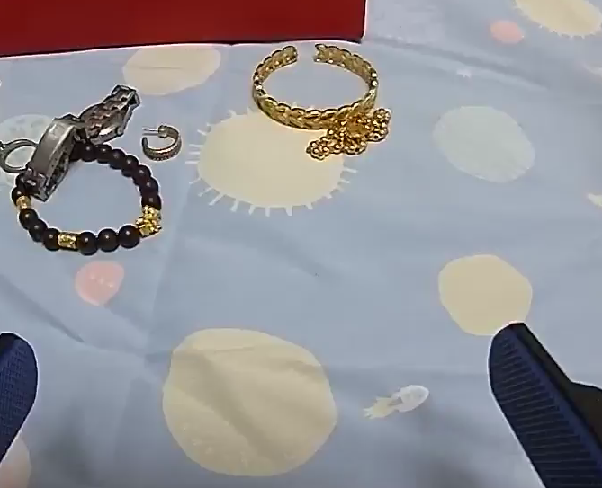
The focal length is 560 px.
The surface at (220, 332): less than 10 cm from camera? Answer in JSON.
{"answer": false}
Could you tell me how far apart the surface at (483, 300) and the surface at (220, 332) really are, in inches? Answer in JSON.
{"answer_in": 3.6}
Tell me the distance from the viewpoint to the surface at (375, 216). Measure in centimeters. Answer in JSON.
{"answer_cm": 21.0}
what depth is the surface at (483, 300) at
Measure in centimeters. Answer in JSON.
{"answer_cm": 18.7}
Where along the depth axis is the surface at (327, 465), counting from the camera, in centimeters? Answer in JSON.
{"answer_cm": 15.4}
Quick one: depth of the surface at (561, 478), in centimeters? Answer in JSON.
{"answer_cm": 8.2}
